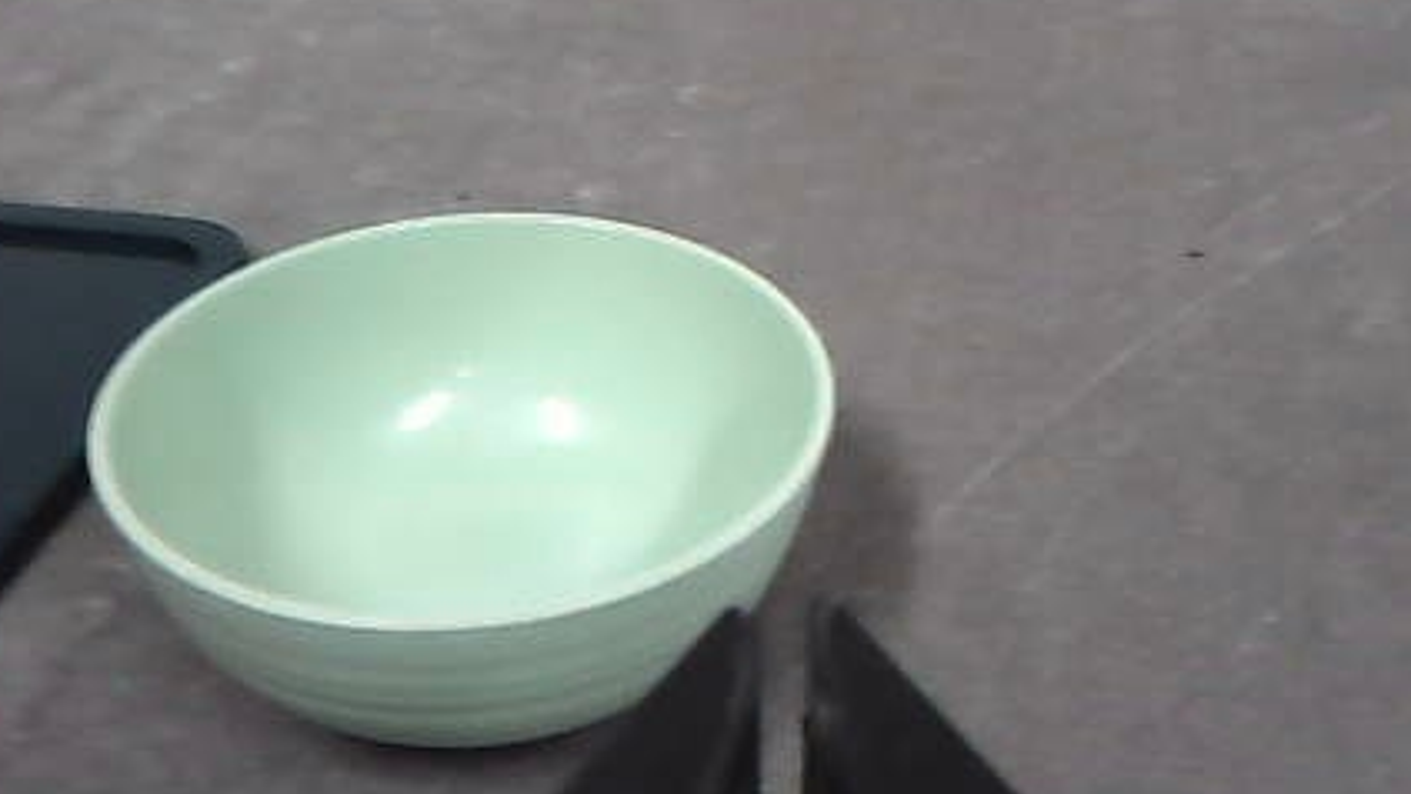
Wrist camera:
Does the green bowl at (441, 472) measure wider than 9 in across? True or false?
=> false
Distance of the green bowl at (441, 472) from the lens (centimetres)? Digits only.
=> 34.9
